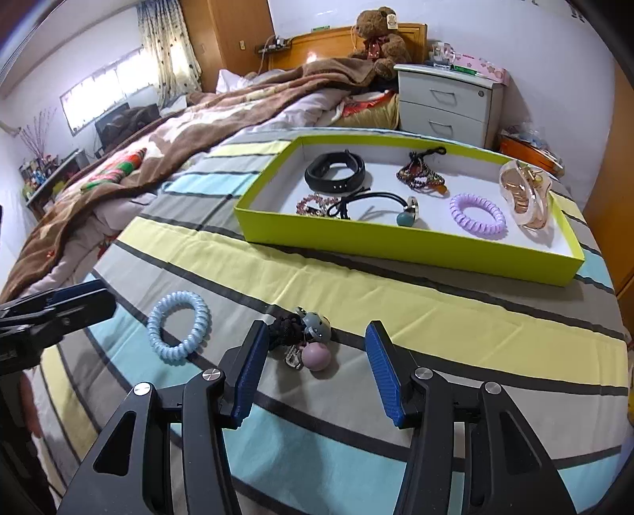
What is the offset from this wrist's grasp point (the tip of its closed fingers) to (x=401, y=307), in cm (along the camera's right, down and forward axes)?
(5.0, -1.2, 1.0)

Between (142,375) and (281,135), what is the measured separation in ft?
1.251

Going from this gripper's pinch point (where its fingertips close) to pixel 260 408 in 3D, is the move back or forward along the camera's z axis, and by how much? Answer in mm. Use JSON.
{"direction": "back", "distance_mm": 18}

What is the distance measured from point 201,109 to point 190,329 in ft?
5.385

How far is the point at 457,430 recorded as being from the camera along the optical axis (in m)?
0.087

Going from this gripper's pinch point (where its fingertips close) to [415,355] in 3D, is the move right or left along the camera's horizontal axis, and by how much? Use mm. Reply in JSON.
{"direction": "right", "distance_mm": 53}

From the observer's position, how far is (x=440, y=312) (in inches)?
5.18

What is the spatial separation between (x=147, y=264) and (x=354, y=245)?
19.6 cm

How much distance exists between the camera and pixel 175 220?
0.240 metres

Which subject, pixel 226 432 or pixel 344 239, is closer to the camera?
pixel 226 432

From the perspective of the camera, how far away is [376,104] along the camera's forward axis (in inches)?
31.94

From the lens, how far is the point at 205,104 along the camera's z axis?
1218mm

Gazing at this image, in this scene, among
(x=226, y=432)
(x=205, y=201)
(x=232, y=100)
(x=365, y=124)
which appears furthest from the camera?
(x=232, y=100)

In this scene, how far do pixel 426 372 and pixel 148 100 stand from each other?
290.2cm

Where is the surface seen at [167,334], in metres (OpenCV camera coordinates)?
(-0.106, 0.049, 0.146)

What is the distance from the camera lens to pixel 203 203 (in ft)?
0.829

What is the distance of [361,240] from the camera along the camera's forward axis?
0.154m

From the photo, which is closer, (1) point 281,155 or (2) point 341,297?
(2) point 341,297

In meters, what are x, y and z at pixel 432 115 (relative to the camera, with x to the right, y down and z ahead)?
(0.459, -0.593, 0.743)

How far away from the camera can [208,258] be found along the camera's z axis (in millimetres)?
189

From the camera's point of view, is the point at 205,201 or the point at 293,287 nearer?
the point at 293,287

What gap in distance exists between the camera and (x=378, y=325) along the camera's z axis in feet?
0.361

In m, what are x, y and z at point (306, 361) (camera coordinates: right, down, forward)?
(-0.004, 0.049, 0.119)

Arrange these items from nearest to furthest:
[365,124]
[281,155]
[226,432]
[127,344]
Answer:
[226,432], [127,344], [281,155], [365,124]

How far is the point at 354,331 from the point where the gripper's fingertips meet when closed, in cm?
2.1

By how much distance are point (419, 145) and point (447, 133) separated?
0.774 m

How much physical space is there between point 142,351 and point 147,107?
2.655 meters
